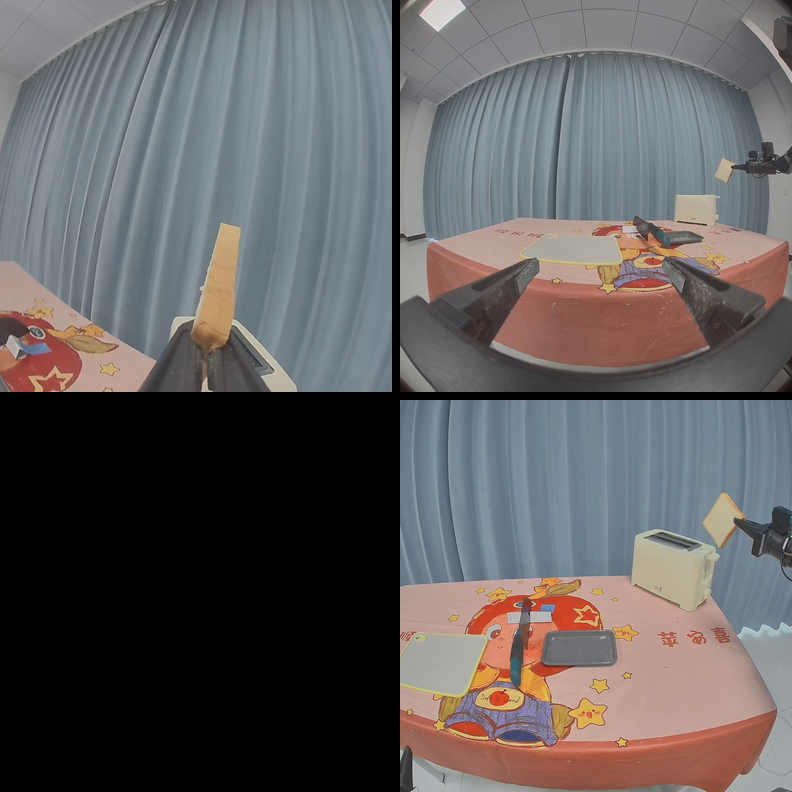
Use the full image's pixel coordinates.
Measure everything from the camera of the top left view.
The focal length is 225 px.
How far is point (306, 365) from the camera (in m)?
0.733
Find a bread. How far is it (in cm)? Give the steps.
Position in the image: (218, 285)
Endpoints: (202, 287), (234, 294)
Span in pixels = √((234 - 202)² + (294 - 287)²) = 33 px
Actual span ≈ 1.3 cm
Depth = focal length × actual span / span in pixels = 225 × 1.3 / 33 = 8.9 cm
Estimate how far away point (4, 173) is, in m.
2.347
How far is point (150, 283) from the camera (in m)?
1.092
